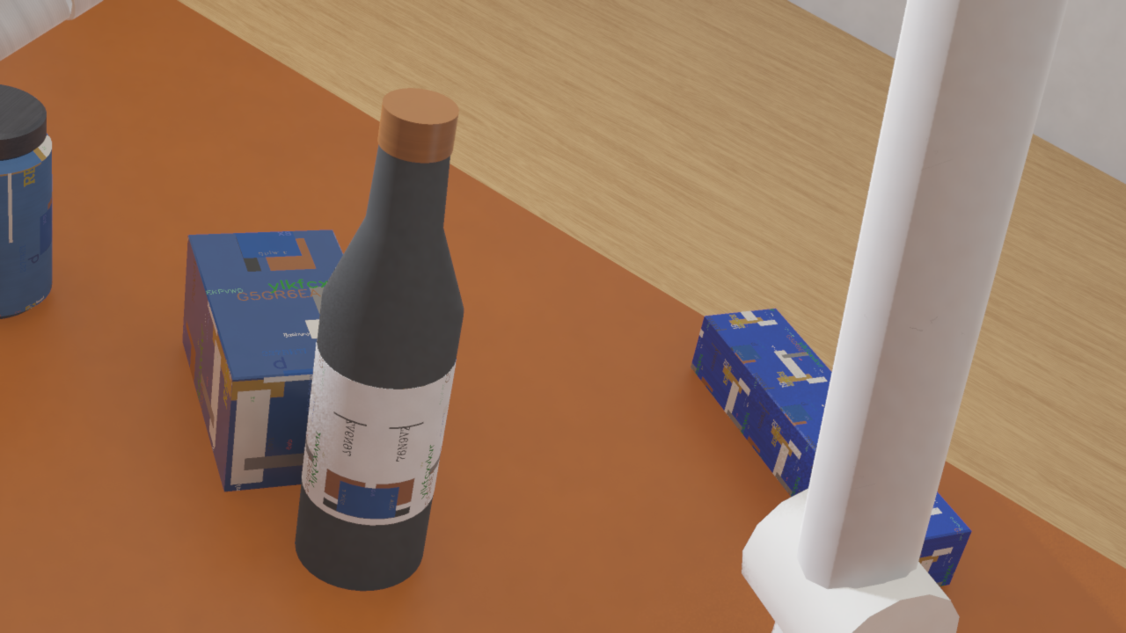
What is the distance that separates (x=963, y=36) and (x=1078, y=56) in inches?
111.64

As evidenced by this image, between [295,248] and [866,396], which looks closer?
[866,396]

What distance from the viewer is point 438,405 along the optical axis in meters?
0.684

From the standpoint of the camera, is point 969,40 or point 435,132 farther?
point 435,132

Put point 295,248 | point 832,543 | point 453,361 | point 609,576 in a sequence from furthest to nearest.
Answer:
point 295,248 → point 609,576 → point 453,361 → point 832,543

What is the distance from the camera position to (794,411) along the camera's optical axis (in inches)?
32.91

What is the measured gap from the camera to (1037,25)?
0.449 m

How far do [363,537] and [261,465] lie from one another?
8.2 cm

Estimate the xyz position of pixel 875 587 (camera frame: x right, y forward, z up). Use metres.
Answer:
(0.113, 0.577, -0.098)

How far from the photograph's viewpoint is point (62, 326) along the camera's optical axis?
849mm

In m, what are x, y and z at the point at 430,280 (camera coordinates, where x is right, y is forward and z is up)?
(-0.054, 0.649, 0.014)

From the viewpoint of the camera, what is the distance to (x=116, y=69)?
1.100m

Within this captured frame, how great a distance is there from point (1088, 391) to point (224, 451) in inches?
77.04

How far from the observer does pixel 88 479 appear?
0.755 m

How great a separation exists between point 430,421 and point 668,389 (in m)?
0.243

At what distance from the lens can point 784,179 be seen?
286.9 cm

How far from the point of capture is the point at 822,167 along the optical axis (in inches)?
115.62
